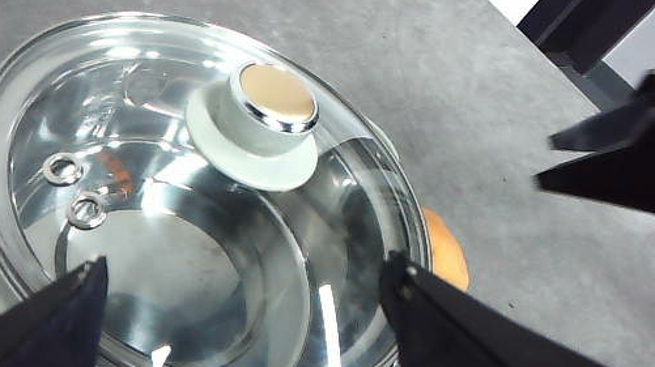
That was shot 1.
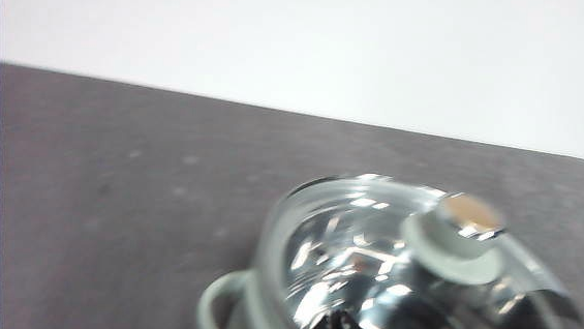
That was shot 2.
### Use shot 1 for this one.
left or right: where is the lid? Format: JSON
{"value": "left"}

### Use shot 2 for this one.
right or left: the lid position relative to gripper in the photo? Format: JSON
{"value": "right"}

